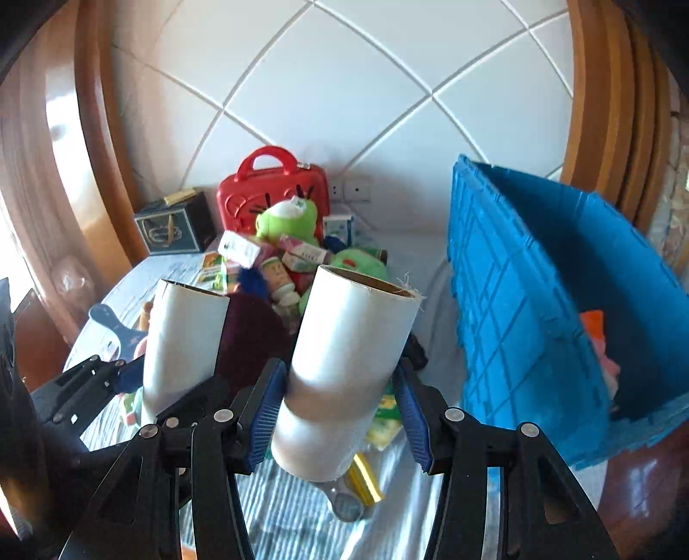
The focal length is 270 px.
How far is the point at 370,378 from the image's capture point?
10.0 cm

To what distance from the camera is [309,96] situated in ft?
1.753

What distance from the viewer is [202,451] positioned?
0.056 m

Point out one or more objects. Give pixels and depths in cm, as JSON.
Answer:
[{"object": "green plush", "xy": [289, 220], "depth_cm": 53.4}, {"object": "red case", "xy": [276, 190], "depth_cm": 60.3}, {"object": "dark box", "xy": [172, 228], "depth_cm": 72.9}]

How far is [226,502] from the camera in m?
0.042

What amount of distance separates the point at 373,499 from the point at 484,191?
47.4 cm

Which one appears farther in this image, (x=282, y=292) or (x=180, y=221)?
(x=180, y=221)

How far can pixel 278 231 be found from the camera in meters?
0.532

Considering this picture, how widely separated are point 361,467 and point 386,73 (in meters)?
0.833

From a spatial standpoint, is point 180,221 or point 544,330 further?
point 180,221

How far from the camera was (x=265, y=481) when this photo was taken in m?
0.330

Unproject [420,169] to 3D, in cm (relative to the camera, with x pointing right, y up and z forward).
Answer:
(23.0, 35.1, 67.5)

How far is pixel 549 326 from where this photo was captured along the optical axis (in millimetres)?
156

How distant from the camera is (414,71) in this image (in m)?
0.498

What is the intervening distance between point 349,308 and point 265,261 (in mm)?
447

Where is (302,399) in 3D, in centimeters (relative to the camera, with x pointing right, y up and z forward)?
(-1.5, -4.5, 10.4)

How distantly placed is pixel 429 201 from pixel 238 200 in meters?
0.542
